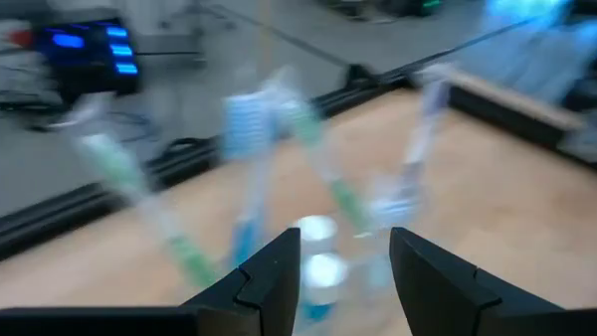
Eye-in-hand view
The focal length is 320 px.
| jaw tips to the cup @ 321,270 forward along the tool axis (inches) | 2.1 |
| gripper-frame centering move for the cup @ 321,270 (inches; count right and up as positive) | [-0.2, -2.0] |
